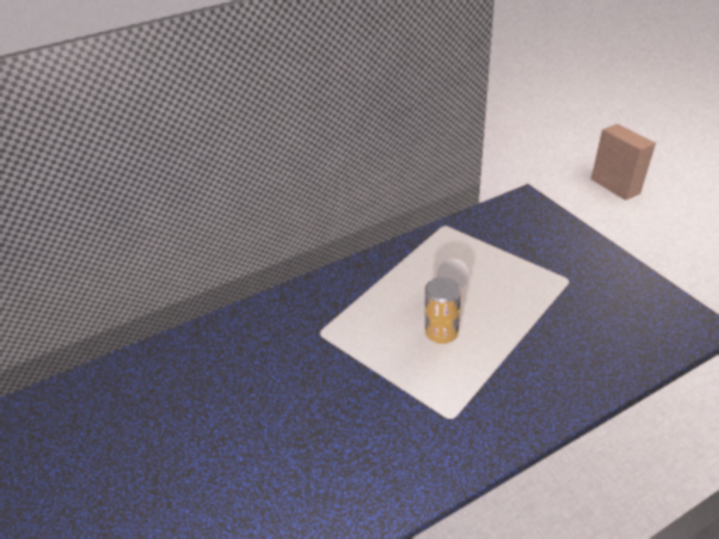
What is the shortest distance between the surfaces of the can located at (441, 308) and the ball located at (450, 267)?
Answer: 67 millimeters
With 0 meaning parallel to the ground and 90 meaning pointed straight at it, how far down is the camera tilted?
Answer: 42 degrees
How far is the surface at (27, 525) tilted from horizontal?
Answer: 0 degrees
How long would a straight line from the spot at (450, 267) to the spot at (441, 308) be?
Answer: 159 millimeters
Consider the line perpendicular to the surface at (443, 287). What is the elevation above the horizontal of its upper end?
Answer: 90 degrees
